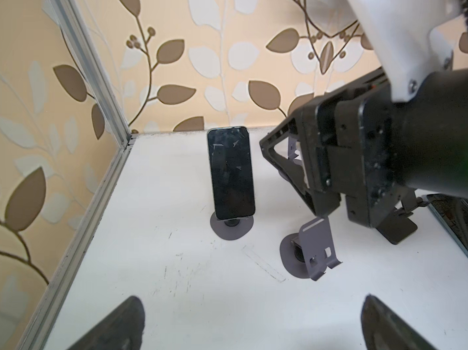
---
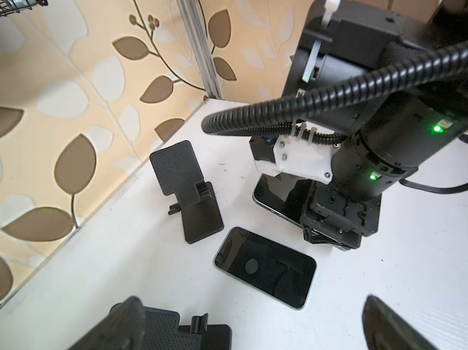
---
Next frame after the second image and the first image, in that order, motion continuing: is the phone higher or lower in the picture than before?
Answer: Higher.
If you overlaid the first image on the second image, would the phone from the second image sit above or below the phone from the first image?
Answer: Below.
